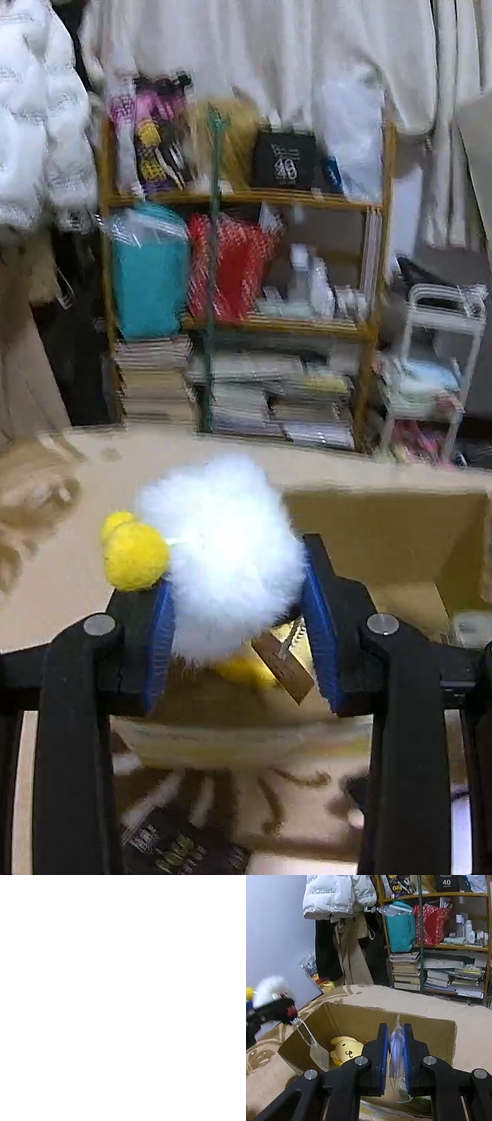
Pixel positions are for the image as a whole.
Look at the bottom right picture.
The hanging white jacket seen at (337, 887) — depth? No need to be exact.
Estimated at 0.73 m.
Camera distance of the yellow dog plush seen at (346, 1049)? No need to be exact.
0.29 m or so.
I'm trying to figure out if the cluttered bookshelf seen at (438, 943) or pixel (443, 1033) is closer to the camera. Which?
Closer: pixel (443, 1033)
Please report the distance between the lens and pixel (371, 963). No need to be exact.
Approximately 1.22 m.
